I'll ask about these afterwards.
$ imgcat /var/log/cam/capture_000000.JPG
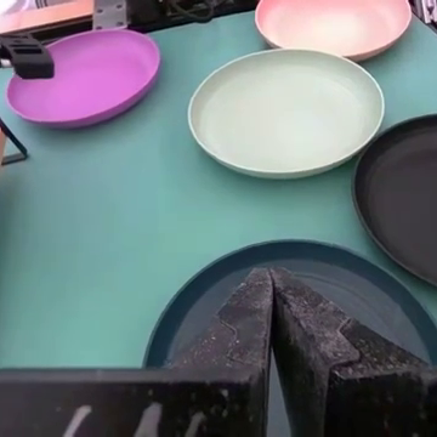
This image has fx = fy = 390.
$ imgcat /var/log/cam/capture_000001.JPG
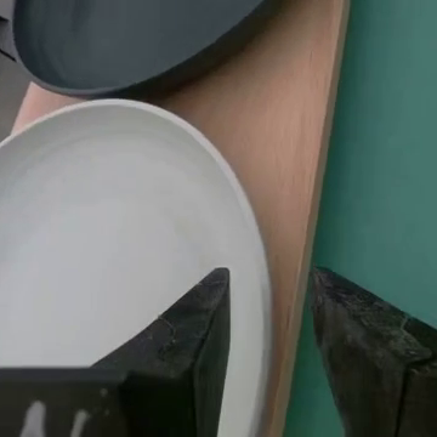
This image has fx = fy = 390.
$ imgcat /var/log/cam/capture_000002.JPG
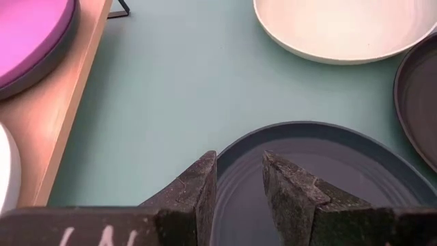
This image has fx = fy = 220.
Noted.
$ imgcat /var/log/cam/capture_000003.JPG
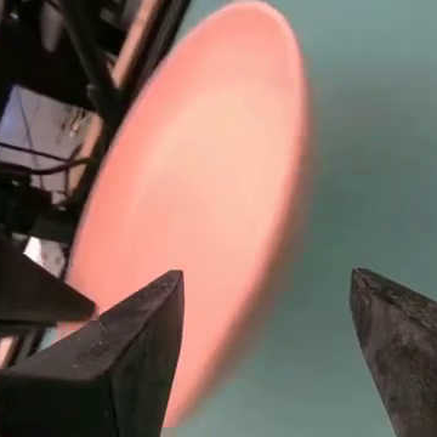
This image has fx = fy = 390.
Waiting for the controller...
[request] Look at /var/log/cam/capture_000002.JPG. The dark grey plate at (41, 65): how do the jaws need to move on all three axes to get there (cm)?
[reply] 19.2 to the left, then 3.7 up, then 13.3 forward
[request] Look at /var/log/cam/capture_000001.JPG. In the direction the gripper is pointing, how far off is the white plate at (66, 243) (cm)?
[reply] 8.3
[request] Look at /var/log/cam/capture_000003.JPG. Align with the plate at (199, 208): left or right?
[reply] left
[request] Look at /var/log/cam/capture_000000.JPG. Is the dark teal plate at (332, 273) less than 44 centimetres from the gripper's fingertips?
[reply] Yes
